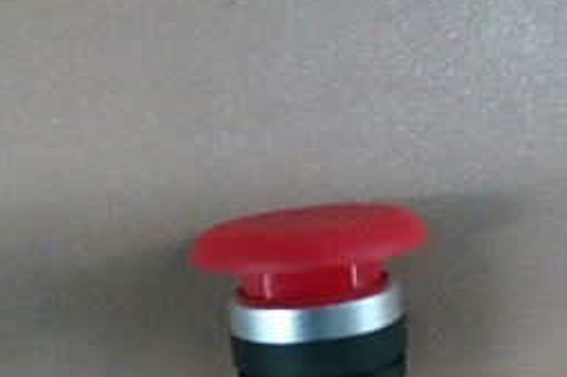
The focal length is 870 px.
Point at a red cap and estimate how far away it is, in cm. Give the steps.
Position in the image: (308, 243)
Endpoints: (194, 264), (417, 248)
Apparent size = sqrt((417 - 194)^2 + (264 - 248)^2) = 224 px
Physical size ≈ 3.9 cm
Distance from the camera = focal length * physical size / apparent size = 870 * 3.9 / 224 = 15.1 cm
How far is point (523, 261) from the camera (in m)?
0.163
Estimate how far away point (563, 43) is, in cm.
15.9
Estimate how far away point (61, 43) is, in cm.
15.8
